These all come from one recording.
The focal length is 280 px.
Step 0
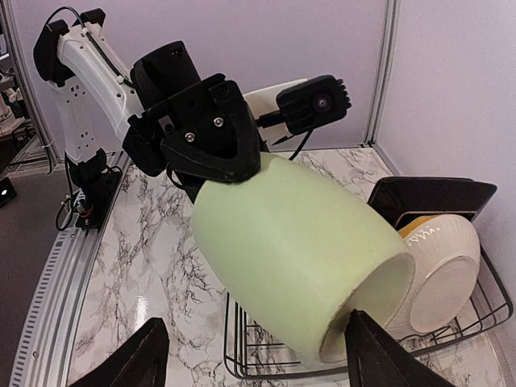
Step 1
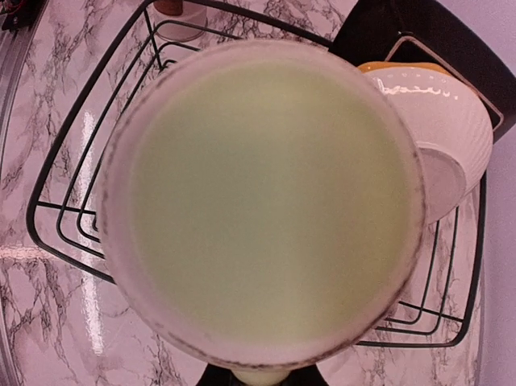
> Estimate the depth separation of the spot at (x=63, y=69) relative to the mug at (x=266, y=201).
23.1 cm.
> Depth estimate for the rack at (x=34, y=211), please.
15.8 cm.
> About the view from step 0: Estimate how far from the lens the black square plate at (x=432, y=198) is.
29.9 cm.
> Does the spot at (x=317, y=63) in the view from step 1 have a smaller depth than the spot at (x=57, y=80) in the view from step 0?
Yes.
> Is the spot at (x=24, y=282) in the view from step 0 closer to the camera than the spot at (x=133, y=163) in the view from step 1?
No.
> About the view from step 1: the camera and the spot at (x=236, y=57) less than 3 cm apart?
No.
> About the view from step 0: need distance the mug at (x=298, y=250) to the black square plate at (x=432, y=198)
29.2 cm.
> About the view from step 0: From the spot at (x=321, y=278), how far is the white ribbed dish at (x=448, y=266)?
29.1 cm.
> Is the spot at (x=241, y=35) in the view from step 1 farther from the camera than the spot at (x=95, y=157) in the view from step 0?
No.
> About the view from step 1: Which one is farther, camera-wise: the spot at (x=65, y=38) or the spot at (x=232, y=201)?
The spot at (x=65, y=38).
